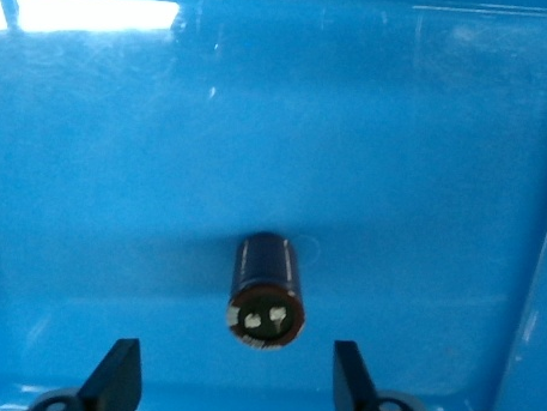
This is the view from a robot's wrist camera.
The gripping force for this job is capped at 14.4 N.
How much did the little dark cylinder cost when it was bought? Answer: Can't tell from the photo.
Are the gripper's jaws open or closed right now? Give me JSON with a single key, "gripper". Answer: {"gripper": "open"}
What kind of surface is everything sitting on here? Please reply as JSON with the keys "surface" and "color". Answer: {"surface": "smooth, shiny bin or tray", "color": "blue"}
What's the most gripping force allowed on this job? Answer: 14.4 N
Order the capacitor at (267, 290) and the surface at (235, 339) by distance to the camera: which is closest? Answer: capacitor at (267, 290)
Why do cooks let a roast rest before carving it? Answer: Resting helps the meat hold on to its juices when it's cut.
